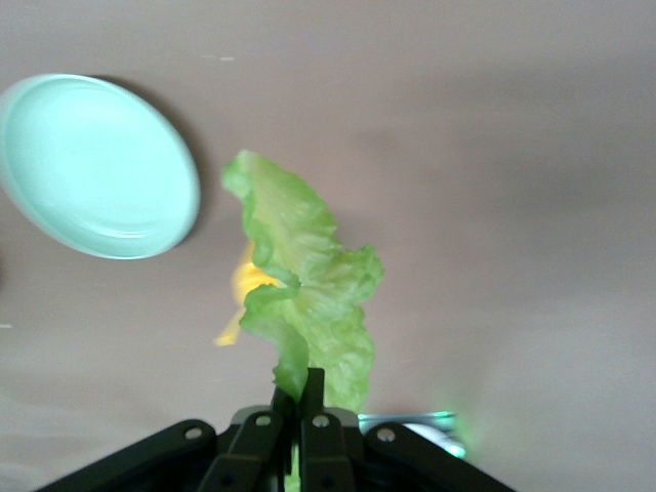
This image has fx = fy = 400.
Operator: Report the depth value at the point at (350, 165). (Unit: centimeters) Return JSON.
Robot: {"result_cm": 41.6}
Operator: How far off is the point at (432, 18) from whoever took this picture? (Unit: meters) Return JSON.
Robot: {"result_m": 0.344}
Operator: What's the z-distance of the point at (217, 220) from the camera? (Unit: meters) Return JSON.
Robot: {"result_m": 0.458}
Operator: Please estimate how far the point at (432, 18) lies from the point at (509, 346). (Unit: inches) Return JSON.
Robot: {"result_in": 16.6}
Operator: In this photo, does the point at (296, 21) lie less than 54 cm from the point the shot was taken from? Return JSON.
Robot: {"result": true}
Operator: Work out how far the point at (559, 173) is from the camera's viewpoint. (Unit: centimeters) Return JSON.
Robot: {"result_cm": 41.0}
